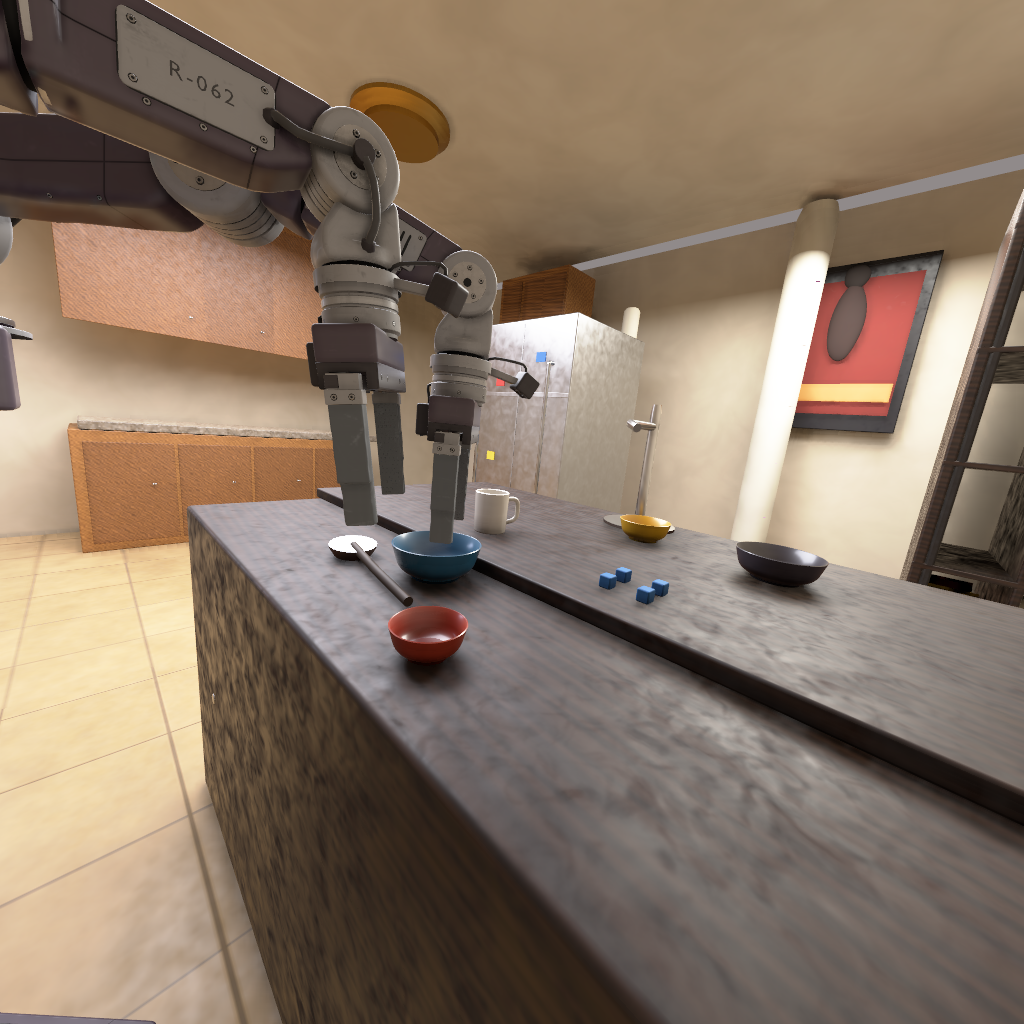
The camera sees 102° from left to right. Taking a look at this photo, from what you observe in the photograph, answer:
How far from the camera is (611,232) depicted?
10.355 ft

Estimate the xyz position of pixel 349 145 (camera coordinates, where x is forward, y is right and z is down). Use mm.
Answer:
(291, -116, -261)

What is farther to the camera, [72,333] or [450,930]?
[72,333]

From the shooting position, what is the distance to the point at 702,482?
3370 mm

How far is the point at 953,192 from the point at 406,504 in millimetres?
3494

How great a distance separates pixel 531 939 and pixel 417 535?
0.616 m

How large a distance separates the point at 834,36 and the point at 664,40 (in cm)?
61.8

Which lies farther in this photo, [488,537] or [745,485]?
[745,485]

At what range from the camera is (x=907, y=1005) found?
21.5 centimetres

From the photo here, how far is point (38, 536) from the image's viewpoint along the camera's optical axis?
3085 mm

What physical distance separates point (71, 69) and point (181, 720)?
72.93 inches

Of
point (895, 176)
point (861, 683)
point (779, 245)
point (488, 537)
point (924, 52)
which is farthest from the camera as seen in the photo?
point (779, 245)

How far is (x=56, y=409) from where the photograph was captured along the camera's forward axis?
3049 mm

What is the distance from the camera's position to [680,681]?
0.488 meters

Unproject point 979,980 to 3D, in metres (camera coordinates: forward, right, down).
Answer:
(0.229, 0.262, 0.262)

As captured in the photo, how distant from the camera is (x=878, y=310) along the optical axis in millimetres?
2490

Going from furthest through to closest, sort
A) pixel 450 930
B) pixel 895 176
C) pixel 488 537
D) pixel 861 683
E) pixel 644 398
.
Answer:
1. pixel 644 398
2. pixel 895 176
3. pixel 488 537
4. pixel 861 683
5. pixel 450 930

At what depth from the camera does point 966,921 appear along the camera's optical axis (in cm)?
25.8

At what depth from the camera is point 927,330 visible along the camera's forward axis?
2412mm

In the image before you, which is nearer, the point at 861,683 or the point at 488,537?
the point at 861,683

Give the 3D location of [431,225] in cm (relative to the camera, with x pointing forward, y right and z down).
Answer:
(332.2, -65.5, -233.3)

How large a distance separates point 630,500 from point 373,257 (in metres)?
3.720

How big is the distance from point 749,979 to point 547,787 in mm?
149
